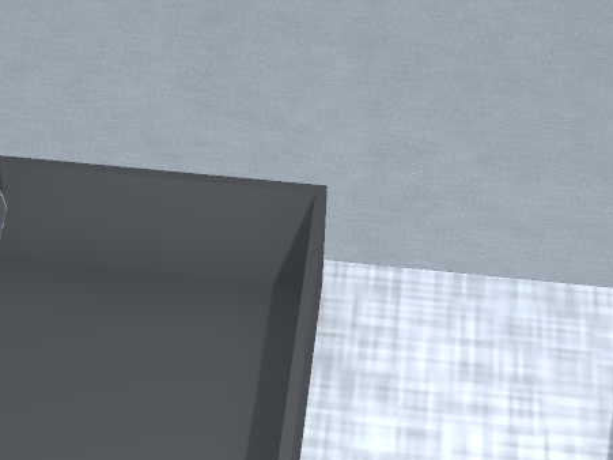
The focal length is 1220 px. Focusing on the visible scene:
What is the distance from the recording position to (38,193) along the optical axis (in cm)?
59.3

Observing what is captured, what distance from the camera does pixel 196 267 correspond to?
62.4cm

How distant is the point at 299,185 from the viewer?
0.574 m

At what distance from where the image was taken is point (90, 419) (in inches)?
22.50

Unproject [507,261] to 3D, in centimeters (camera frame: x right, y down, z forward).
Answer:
(26.3, 4.2, 161.4)

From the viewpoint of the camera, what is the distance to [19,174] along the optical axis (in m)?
0.584

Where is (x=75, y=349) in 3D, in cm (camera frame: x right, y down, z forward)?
(-11.4, 5.8, 59.8)

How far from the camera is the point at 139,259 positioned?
2.047ft

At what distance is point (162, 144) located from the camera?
174.0 centimetres

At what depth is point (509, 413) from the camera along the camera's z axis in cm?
58.3

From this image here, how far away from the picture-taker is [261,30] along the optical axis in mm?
1905
